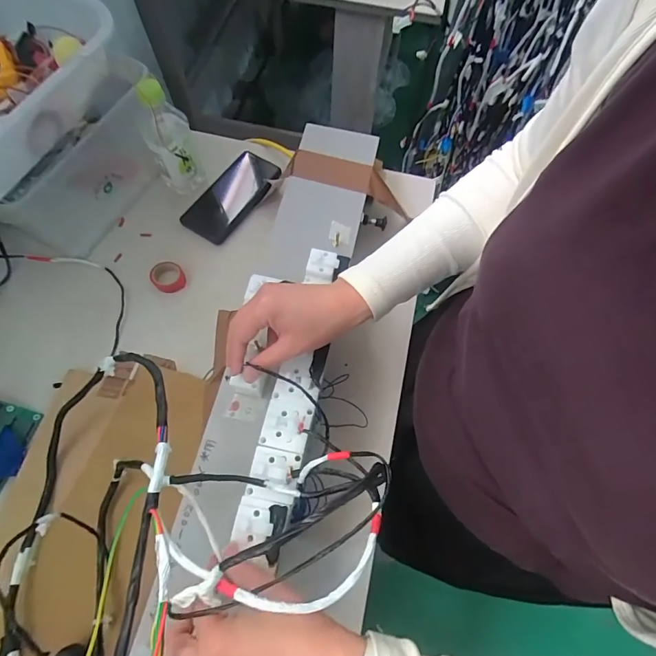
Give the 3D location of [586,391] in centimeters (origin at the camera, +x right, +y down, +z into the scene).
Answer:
(13.5, 3.3, 20.8)

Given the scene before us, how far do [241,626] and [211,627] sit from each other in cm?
2.2

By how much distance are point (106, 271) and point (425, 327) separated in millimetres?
458

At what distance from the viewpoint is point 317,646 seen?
263 millimetres

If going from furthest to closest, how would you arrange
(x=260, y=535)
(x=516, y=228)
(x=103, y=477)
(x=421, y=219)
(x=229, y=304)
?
(x=229, y=304)
(x=103, y=477)
(x=421, y=219)
(x=260, y=535)
(x=516, y=228)

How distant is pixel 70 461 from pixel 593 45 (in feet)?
2.052

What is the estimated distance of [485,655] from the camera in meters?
0.389

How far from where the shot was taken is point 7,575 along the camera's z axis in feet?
1.318

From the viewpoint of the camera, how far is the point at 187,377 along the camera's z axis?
50.2 centimetres

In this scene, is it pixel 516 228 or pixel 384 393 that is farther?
pixel 384 393

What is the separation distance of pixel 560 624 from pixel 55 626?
50.4 centimetres

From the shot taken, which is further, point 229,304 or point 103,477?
point 229,304

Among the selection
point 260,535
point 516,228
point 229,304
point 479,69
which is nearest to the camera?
point 516,228

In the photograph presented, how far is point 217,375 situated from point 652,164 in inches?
18.27

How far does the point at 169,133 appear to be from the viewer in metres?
0.576

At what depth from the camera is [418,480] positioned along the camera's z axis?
0.504 metres

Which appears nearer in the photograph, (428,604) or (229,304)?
(428,604)

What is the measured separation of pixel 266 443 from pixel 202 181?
0.454 m

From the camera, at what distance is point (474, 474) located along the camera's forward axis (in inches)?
14.08

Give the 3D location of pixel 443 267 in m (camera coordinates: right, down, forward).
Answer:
(0.115, -0.061, 0.400)

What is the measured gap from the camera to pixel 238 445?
0.425 meters

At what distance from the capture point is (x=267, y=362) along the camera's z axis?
38.3 centimetres

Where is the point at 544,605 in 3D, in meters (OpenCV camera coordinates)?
(0.225, 0.289, 0.416)
